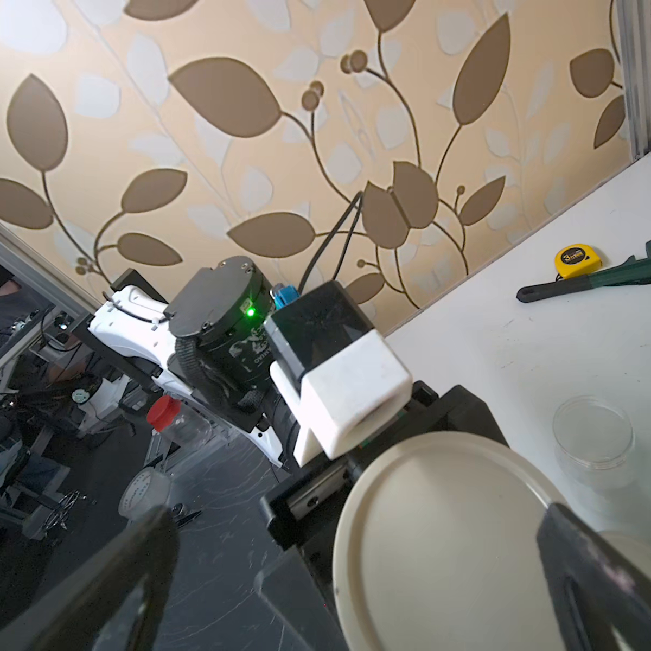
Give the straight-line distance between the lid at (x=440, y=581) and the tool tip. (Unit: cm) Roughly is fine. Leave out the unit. 4
